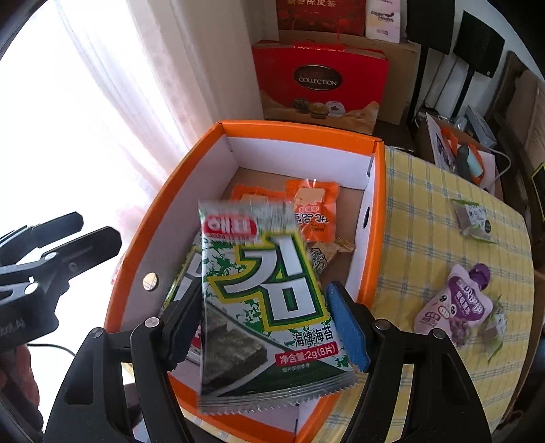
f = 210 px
Q1. The spot at pixel 162,278 is how far from the camera? Round it.
A1. 7 in.

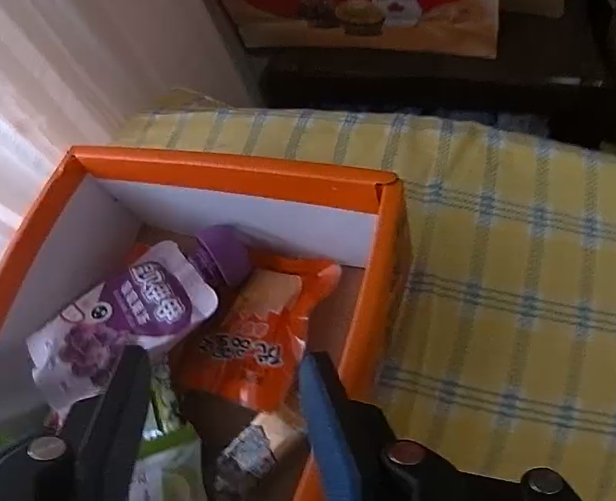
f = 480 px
Q2. The spot at pixel 527,387 is how far from the camera? Round it.
A2. 8 in.

